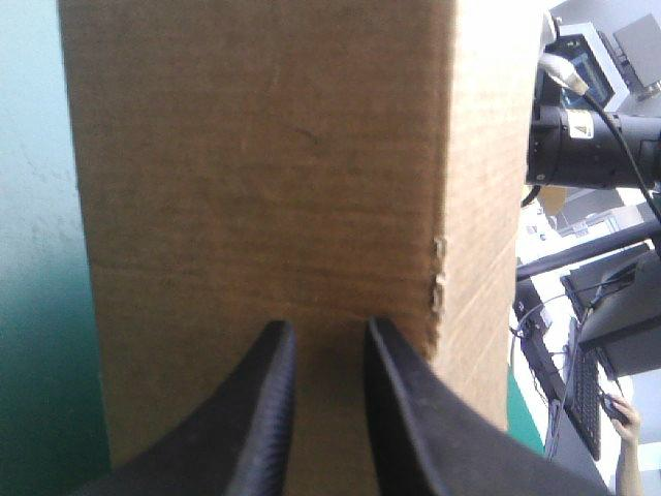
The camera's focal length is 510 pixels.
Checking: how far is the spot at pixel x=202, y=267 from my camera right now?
0.130 metres
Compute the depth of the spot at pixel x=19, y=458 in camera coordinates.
0.288 metres
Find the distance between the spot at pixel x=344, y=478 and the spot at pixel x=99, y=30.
0.127 metres
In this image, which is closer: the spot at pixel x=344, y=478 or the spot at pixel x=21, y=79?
the spot at pixel x=344, y=478
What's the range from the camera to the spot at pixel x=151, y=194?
0.132 metres
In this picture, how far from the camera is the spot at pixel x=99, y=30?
0.128 metres
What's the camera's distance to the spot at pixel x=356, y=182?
0.112 metres
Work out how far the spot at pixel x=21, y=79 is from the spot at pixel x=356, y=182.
0.384 metres
